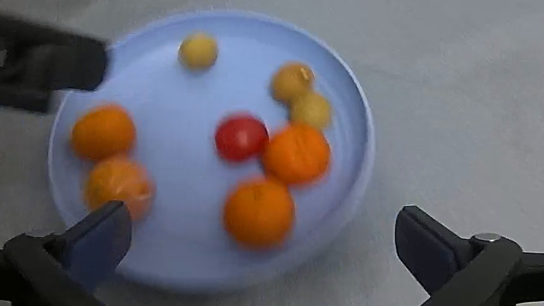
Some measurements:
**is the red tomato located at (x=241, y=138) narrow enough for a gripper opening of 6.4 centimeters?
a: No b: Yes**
b: Yes

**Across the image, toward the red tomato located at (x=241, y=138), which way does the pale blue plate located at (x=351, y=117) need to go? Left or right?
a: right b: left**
b: left

